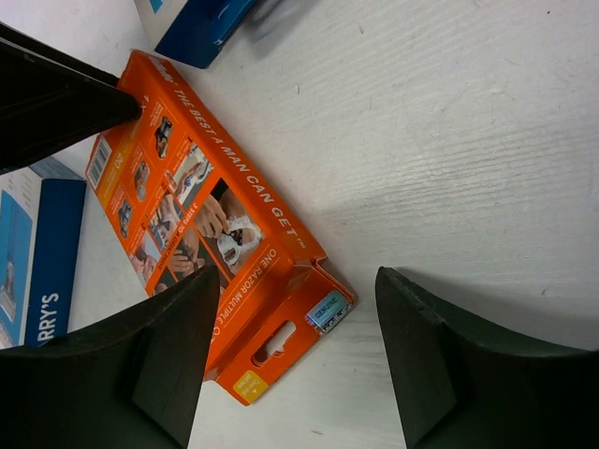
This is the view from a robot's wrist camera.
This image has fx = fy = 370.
From where this photo was taken, how far away is pixel [136, 364]? (in millimetres)
=> 78
In terms of distance to the camera, which is greater: pixel [246, 60] or pixel [154, 405]?
=> pixel [246, 60]
What's the spatial distance between pixel [136, 364] and pixel [222, 362]? (in millimetres)
=> 116
So how far away from us is pixel [222, 362] in this picture? (in millimetres)
=> 187
From the camera's point of view, which is nearer: pixel [364, 39] or pixel [82, 403]?
=> pixel [82, 403]
What is the distance between the camera and pixel [226, 435]? (in millimetres)
=> 216
Pixel [154, 405] from pixel [364, 39], distance? (in millimetres)
=> 151
What's the length of the vector from pixel [226, 435] to pixel [82, 403]? (in millimetres)
=> 183
